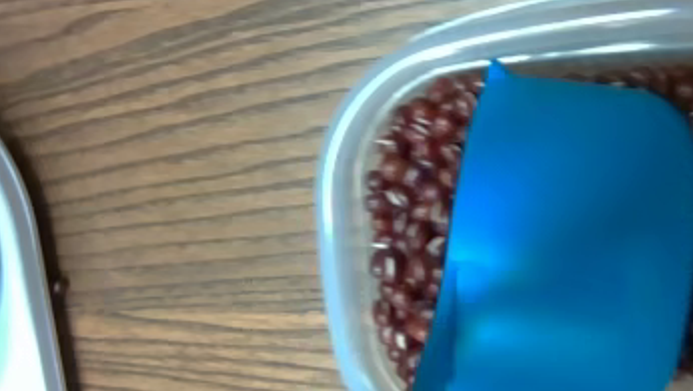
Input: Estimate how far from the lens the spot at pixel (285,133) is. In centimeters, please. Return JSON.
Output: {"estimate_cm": 24.3}
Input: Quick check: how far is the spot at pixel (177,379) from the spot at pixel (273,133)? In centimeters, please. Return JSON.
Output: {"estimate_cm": 11.5}
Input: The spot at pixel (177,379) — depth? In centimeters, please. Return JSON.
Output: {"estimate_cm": 27.9}
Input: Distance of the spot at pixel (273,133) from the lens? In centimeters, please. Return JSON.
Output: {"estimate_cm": 24.5}
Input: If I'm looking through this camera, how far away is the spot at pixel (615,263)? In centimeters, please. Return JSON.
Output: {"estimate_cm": 11.6}
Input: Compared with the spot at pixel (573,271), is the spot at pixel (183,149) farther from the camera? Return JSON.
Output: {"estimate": true}
